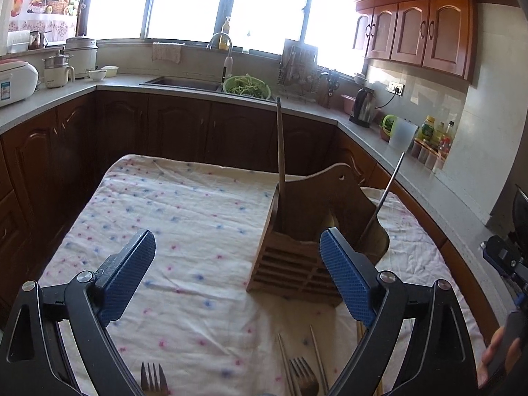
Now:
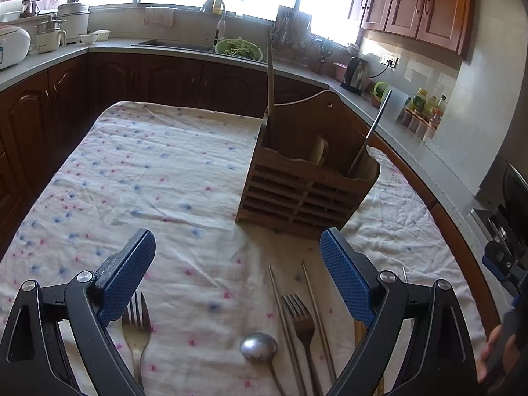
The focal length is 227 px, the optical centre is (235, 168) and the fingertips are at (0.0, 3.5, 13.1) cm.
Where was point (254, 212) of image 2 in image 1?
[265, 283]
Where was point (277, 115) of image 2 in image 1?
[287, 191]
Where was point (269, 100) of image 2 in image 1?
[280, 174]
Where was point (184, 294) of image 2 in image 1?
[198, 363]
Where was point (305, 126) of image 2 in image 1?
[315, 199]
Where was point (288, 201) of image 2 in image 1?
[297, 275]
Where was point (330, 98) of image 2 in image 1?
[342, 171]
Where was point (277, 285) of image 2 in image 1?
[285, 350]
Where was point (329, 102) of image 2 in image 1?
[340, 175]
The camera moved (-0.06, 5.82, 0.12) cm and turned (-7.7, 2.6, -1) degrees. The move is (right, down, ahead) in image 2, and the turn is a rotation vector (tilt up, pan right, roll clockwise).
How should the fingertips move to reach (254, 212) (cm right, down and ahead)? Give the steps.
In image 1: (265, 283)
Lens distortion: too large to triangulate
Depth by eye ≈ 28.4 cm
Right of the camera ≈ 2.5 cm
Down from the camera ≈ 5.6 cm
Offset = (right, down, depth) - fingertips = (2.5, 5.6, 28.4) - (0.0, 3.5, 13.1) = (2.5, 2.1, 15.3) cm
Between the fingers? no
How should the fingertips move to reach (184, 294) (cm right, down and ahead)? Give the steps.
In image 1: (198, 363)
Lens distortion: too large to triangulate
Depth by eye ≈ 20.0 cm
Right of the camera ≈ -5.1 cm
Down from the camera ≈ 12.8 cm
Offset = (right, down, depth) - fingertips = (-5.1, 12.8, 20.0) - (0.0, 3.5, 13.1) = (-5.1, 9.3, 6.9) cm
Between the fingers? no
